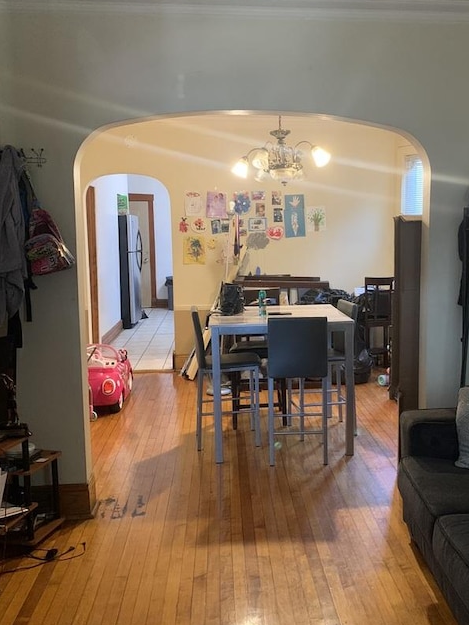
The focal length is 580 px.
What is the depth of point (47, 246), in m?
2.869
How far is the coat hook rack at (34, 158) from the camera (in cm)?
301.0
